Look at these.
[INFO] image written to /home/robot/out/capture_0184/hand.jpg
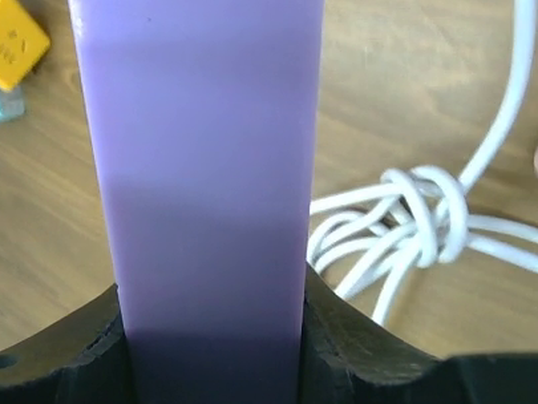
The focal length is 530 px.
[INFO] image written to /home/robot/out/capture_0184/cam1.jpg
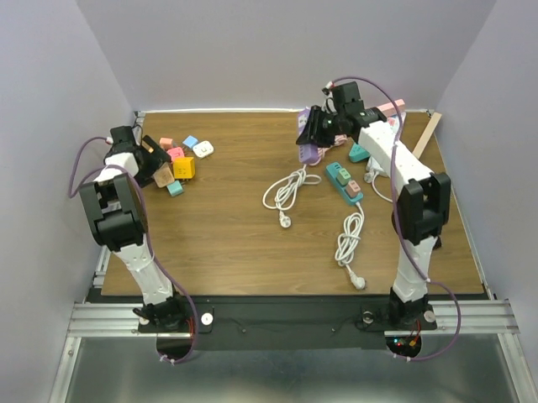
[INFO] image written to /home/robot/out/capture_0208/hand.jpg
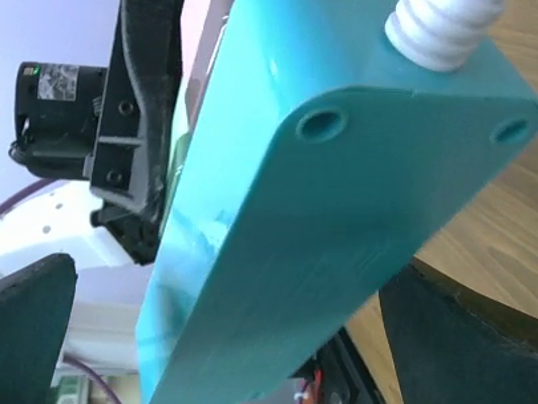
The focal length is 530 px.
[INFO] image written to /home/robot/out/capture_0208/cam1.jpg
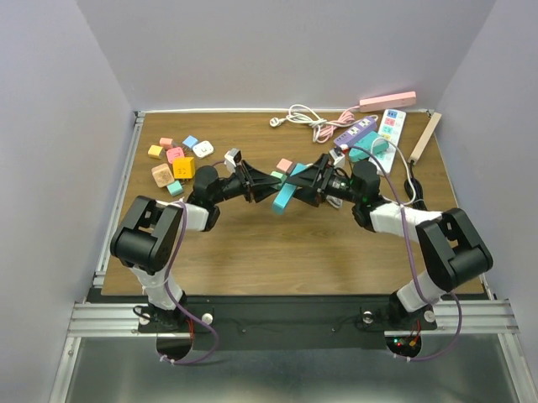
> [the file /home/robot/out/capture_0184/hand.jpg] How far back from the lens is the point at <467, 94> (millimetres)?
269
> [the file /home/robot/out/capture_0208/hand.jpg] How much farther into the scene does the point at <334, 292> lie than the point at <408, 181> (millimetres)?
33
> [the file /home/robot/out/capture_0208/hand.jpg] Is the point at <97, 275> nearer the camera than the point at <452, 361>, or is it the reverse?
point at <452, 361>
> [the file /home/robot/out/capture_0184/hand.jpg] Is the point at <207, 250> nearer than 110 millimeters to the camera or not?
yes
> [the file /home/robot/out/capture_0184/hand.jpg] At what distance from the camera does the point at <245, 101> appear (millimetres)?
68
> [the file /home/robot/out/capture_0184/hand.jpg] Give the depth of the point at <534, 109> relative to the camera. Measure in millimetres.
255
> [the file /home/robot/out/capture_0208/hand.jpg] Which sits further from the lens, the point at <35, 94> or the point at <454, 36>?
point at <35, 94>
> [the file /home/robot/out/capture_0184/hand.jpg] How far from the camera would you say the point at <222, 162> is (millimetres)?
73
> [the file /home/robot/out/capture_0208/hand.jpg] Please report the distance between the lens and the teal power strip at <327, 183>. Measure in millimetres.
86
